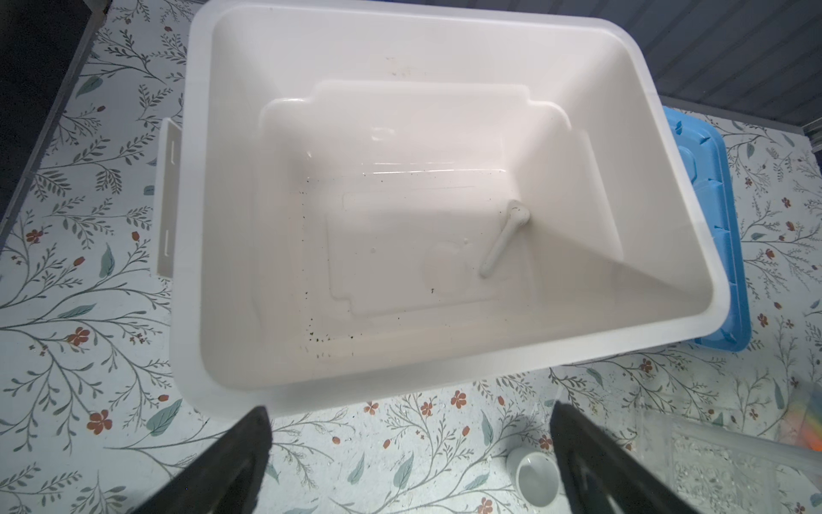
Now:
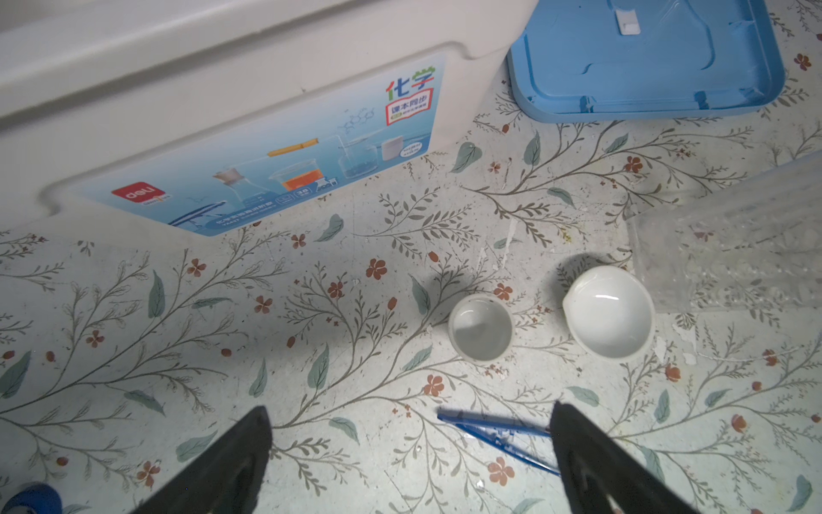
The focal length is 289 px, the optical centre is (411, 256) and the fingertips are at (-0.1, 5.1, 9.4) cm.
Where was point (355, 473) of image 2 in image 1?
out of view
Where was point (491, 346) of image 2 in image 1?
[543, 498]
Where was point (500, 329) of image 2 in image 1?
[551, 486]
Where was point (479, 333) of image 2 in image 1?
[538, 486]
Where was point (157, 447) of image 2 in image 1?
[267, 510]
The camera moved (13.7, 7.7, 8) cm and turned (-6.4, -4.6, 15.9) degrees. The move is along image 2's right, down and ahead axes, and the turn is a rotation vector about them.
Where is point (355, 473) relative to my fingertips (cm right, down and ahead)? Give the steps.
Same point in image 1: out of view, so can't triangulate
Estimated depth ≈ 21.0 cm
Right of the camera ≈ -4.1 cm
Down from the camera ≈ 14.7 cm
From the fingertips = (right, down, depth) − fingertips = (-4.1, 14.7, 21.0) − (-0.1, 5.1, 9.4) = (-4.0, 9.6, 11.6) cm
Is that point where the fingertips would close? no
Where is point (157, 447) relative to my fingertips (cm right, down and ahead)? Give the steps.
Same point in image 1: (267, 510)
Lens distortion: small
Corrected for the turn = (267, 510) rotated by (6.4, 4.6, -15.9) degrees = (367, 475)
Parallax in x = 367 − 157 = 210 px
Pixels from centre = 367 − 411 = -44 px
Depth = (focal length × move right − pixels from centre × move ahead) / parallax = (289 × 13.7 − (-44) × 8) / 210 = (3959.3 − (-352)) / 210 = 4311.3 / 210 = 20.5 cm
Right of the camera ≈ -18.1 cm
Down from the camera ≈ 12.7 cm
From the fingertips = (right, down, depth) − fingertips = (-18.1, 12.7, 20.5) − (-0.1, 5.1, 9.4) = (-18.0, 7.6, 11.1) cm
Is that point where the fingertips would close? no
